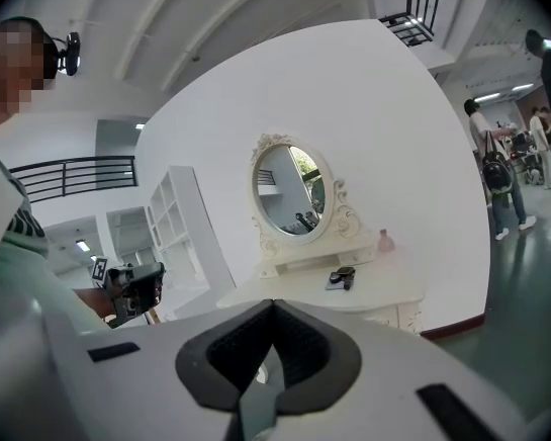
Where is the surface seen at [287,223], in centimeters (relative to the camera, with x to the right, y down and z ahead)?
(8.1, 1.6, 100.0)

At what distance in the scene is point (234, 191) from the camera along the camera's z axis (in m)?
1.163

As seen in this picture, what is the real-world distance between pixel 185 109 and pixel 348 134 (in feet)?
5.725

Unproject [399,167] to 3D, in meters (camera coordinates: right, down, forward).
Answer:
(0.604, -0.263, 0.606)

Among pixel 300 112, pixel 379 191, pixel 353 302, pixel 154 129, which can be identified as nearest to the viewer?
pixel 353 302

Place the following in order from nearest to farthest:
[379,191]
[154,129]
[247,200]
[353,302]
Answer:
[353,302], [379,191], [247,200], [154,129]

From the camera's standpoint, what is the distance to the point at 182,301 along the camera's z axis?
1.009m

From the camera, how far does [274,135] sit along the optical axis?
86.3cm

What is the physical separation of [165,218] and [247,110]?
1.436m

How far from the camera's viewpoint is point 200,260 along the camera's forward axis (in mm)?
1188

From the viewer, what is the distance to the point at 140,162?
7.818 feet

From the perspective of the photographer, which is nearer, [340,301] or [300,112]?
[340,301]

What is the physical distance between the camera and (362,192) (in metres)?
0.712

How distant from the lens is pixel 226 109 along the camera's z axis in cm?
106.5

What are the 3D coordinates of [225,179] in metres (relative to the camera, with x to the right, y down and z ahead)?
(-0.402, -0.337, 1.188)

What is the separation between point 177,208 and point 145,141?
2.187m

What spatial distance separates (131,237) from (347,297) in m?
4.716

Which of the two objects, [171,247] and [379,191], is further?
[171,247]

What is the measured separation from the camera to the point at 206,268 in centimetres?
120.6

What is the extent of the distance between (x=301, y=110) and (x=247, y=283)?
1.148 meters

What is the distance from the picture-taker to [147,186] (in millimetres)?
2234

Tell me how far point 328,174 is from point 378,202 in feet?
0.975

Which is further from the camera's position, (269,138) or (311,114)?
(269,138)
